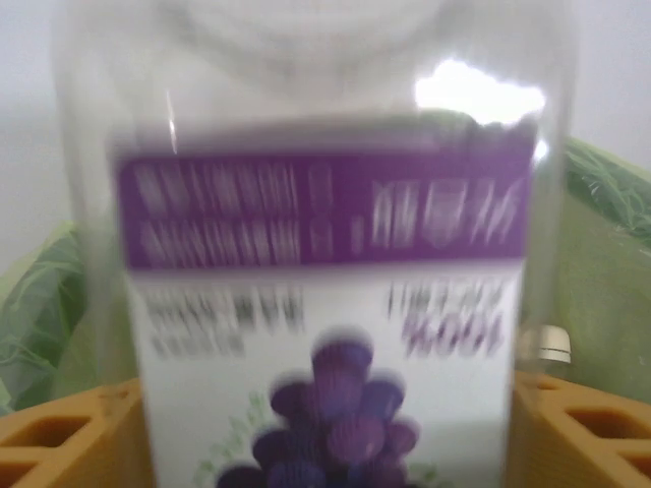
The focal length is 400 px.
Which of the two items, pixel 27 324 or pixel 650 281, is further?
pixel 650 281

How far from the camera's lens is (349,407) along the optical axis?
0.061 m

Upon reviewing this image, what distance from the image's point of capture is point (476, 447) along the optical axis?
0.063 metres

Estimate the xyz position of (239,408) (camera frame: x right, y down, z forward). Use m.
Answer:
(-0.013, 0.026, 0.061)

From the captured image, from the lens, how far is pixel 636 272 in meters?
0.166

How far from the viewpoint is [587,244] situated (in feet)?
0.581

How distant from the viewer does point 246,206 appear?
5.6cm

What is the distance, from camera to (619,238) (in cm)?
16.4

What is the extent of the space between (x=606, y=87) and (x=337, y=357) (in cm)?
41.4

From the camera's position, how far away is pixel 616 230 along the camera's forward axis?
0.163m

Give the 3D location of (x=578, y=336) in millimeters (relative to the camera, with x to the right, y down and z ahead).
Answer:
(131, 48, 200)

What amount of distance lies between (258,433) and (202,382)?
1.2 centimetres

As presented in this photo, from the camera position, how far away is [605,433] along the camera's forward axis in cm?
6.9

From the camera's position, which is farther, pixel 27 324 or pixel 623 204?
pixel 623 204

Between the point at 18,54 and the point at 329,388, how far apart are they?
0.281 meters

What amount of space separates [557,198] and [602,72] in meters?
0.248

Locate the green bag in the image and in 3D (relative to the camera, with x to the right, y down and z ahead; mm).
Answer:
(600, 254), at (124, 6, 174)

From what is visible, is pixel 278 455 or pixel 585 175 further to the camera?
pixel 585 175
